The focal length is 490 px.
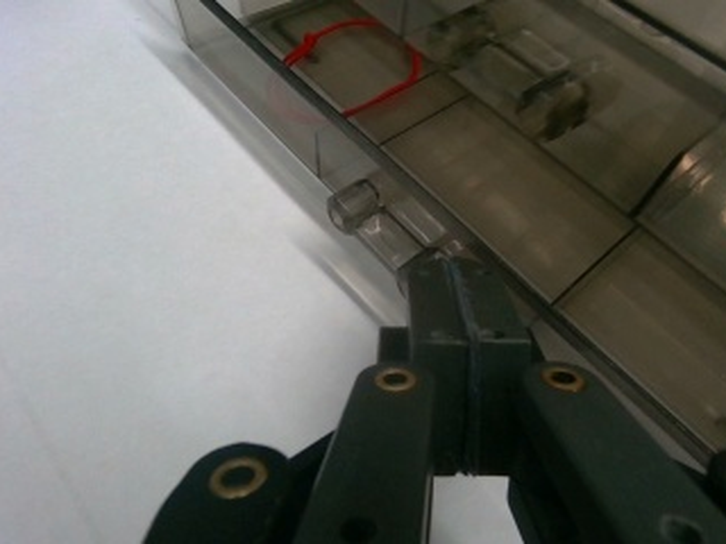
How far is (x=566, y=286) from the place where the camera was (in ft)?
0.410

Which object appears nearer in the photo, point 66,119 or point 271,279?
point 271,279

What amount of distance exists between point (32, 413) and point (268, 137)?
95mm

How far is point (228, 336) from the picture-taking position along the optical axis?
12.1 centimetres

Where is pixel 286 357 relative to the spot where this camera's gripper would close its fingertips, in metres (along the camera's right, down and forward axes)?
(-0.036, 0.012, 0.007)

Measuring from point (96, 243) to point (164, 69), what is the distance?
0.071m

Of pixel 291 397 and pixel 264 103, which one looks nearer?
pixel 291 397

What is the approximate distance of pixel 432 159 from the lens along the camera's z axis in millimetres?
147

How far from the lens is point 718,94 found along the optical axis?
7.0cm

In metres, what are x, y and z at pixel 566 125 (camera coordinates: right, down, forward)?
(0.039, -0.028, 0.092)

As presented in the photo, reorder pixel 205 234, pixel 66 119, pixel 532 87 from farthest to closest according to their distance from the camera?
pixel 66 119 → pixel 205 234 → pixel 532 87

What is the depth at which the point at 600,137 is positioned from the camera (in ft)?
0.297

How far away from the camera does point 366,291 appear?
0.412 feet

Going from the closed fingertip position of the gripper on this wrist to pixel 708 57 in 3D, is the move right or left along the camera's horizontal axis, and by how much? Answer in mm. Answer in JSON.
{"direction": "right", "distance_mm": 33}

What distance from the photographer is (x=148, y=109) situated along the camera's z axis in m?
0.160

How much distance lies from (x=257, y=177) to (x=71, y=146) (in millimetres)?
56

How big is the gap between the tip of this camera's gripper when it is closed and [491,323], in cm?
3.4

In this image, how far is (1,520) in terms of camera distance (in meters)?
0.100

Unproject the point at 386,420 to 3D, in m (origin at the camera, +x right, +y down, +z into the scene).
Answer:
(0.003, 0.018, 0.060)

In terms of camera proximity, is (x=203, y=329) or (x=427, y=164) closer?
(x=203, y=329)

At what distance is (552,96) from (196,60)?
0.131m

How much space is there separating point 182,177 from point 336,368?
74mm

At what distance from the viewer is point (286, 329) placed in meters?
0.122

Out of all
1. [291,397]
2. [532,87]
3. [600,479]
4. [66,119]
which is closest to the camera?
[600,479]

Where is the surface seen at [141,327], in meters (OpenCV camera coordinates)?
(-0.052, 0.013, 0.122)

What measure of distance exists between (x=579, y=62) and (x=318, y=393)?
87 mm

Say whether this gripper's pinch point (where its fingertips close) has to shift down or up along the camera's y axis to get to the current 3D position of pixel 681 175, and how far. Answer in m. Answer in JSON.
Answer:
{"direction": "up", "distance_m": 0.025}
